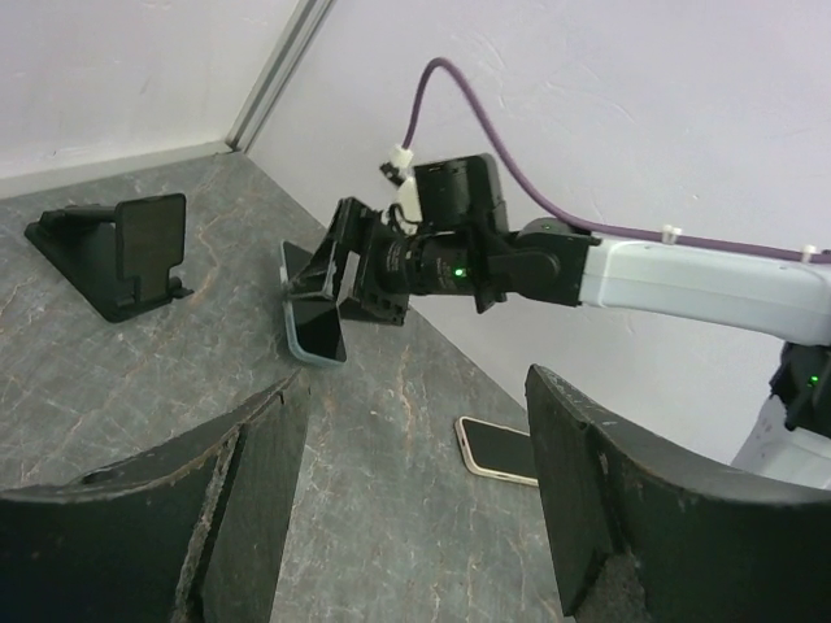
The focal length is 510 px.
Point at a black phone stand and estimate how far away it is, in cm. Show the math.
Location: (117, 253)
Endpoints: (104, 207), (117, 321)
Size in pixels = √((117 − 104)² + (321 − 207)²) = 115 px
Real size ≈ 9.6 cm
Depth = focal length × real size ÷ size in pixels = 510 × 9.6 ÷ 115 = 42.6 cm
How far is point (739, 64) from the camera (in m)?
0.567
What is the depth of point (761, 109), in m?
0.578
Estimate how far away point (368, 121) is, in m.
0.717
